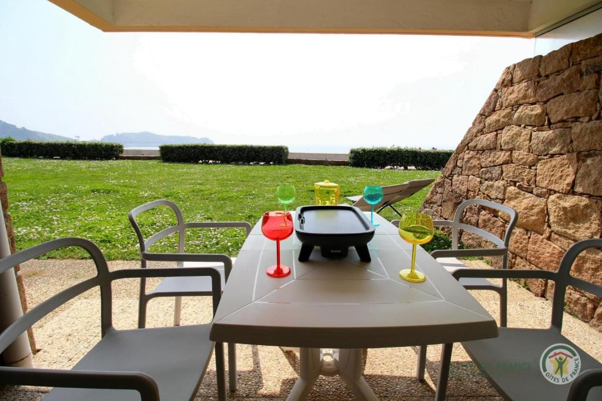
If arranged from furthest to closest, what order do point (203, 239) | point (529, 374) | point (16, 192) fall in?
point (16, 192) → point (203, 239) → point (529, 374)

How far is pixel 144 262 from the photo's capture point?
1.70 meters

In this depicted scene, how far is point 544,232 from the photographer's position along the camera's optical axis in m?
2.55

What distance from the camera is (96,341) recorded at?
1911 mm

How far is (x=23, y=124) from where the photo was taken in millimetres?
19781

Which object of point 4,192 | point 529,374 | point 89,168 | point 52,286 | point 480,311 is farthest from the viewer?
point 89,168

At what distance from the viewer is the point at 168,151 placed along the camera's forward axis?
37.8 feet

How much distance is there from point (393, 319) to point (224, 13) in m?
3.07

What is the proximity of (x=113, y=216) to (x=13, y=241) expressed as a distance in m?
3.37

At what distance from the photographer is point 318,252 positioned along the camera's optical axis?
1251 millimetres

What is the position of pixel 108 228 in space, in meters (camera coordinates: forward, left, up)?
(4.30, 2.68, -0.39)

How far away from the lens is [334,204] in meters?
1.81

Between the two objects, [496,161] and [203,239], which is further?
[203,239]

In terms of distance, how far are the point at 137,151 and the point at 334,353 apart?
1544 centimetres

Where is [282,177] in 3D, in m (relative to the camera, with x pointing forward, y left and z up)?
(8.14, 0.49, 0.62)

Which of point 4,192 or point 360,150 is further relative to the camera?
point 360,150

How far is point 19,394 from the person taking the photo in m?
1.53

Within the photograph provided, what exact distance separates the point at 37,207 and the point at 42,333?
4.49 metres

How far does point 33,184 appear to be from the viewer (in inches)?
279

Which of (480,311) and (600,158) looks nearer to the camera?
(480,311)

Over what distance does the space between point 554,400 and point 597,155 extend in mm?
2000

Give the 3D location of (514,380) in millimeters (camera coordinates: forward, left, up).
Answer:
(1035, -716, -605)

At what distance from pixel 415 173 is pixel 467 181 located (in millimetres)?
5379
